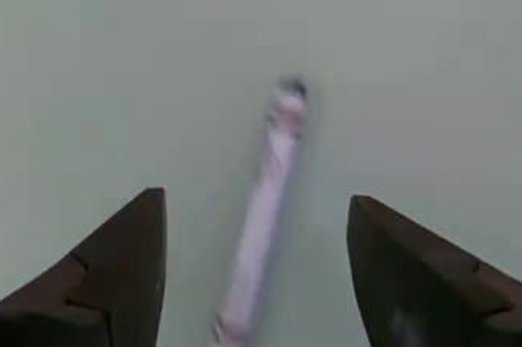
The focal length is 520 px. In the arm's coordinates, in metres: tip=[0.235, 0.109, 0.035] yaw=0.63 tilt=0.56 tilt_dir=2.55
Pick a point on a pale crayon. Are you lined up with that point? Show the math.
Pale crayon: pixel (257, 228)
Spot straight below the gripper: (280, 217)
Offset right in the image ≈ -0.007 m
Offset up in the image ≈ -0.004 m
Image right, in the arm's axes = (cos(yaw), sin(yaw)) = (cos(0.63), sin(0.63)) = (0.808, 0.589)
Image up, in the arm's axes = (-sin(yaw), cos(yaw)) = (-0.589, 0.808)
Move = offset right × image right + offset up × image up = -0.007 × (0.808, 0.589) + (-0.004) × (-0.589, 0.808) = (-0.003, -0.007) m
New position = tip + move = (0.235, 0.109) + (-0.003, -0.007) = (0.232, 0.102) m
Length of the move = √((-0.003)² + (-0.007)²) = 0.008 m
Lined up (within 0.02 m)? 0.008 < 0.02, so yes
